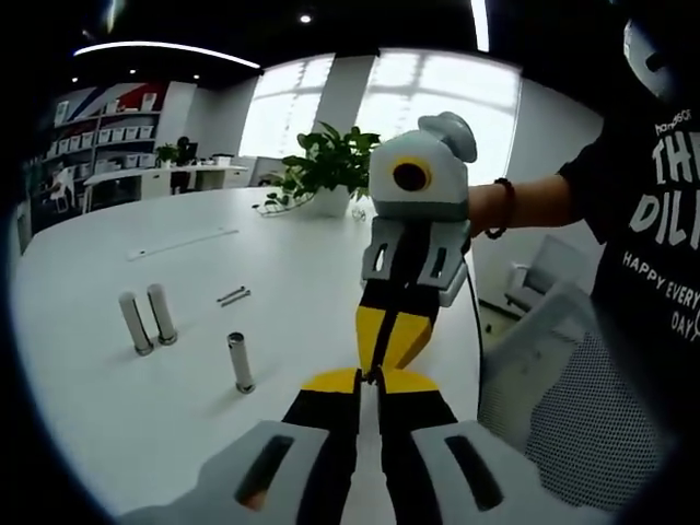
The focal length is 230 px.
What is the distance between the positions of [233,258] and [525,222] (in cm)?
48.1

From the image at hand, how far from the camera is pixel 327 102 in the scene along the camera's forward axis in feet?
8.11

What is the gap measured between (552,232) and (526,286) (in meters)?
0.70

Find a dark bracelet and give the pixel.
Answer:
(509,195)

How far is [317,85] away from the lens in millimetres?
2576

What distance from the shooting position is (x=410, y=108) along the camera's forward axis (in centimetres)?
212.8

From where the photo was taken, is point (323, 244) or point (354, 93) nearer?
point (323, 244)

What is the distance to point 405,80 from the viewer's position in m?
2.05

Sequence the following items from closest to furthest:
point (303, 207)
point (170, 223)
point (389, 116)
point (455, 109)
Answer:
1. point (170, 223)
2. point (303, 207)
3. point (455, 109)
4. point (389, 116)

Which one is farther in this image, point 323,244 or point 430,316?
point 323,244

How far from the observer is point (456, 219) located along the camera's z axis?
0.16 m

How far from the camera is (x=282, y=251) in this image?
0.47 m

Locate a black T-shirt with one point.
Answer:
(656, 220)

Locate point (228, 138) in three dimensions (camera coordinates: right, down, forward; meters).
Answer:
(-2.782, -2.624, 3.608)

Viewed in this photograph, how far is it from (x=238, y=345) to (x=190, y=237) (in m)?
0.42

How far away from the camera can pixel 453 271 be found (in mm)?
145

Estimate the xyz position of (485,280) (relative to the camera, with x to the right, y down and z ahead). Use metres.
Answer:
(1.289, 0.148, 2.233)

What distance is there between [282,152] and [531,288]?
3.65 m

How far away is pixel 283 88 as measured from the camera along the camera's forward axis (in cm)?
283.7
